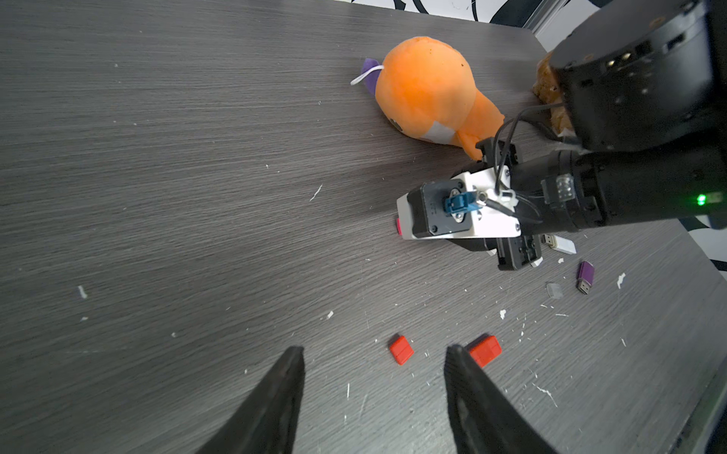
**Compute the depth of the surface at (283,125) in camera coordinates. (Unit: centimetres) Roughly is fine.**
29 centimetres

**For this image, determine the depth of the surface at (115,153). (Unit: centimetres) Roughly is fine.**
22 centimetres

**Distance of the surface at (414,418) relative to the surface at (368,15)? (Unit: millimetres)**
557 millimetres

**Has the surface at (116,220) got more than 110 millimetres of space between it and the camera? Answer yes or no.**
yes

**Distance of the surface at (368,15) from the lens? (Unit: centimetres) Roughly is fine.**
46 centimetres

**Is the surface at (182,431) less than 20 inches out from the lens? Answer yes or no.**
yes

